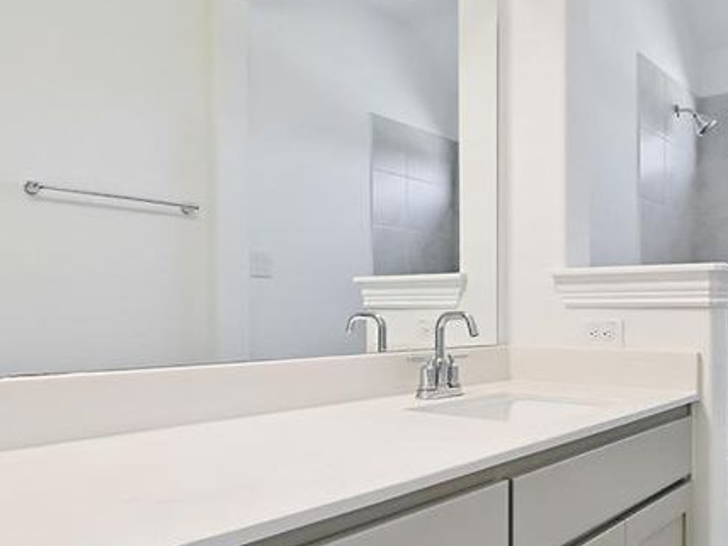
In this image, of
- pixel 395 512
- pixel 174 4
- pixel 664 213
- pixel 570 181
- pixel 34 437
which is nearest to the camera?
pixel 395 512

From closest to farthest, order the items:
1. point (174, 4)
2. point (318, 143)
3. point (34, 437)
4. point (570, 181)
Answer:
point (34, 437)
point (174, 4)
point (318, 143)
point (570, 181)

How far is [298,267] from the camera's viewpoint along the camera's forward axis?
1.63m

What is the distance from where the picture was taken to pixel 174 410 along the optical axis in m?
1.32

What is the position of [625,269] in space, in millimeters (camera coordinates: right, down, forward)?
(677, -8, 1855)

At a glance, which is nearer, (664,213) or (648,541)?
(648,541)

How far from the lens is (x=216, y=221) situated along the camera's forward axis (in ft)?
4.76

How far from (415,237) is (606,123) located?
1.22 m

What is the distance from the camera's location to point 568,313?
6.65ft

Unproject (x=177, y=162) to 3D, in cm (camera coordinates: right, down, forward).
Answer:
(-33, -20, 138)

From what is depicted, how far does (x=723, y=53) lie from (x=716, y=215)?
0.77 m

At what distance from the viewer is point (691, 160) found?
348cm

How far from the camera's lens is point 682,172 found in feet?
11.1

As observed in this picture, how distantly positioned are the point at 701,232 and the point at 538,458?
111 inches

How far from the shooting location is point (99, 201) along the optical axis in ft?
4.15

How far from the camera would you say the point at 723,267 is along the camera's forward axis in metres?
1.75

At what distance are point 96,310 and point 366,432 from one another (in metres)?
0.48

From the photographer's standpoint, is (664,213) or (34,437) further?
(664,213)

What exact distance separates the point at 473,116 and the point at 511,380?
30.0 inches

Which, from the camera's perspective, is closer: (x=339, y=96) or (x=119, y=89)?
(x=119, y=89)

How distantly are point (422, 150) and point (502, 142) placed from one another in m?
0.33

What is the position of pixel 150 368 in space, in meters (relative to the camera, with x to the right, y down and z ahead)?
(-0.36, 0.17, 1.31)

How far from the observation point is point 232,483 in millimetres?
870
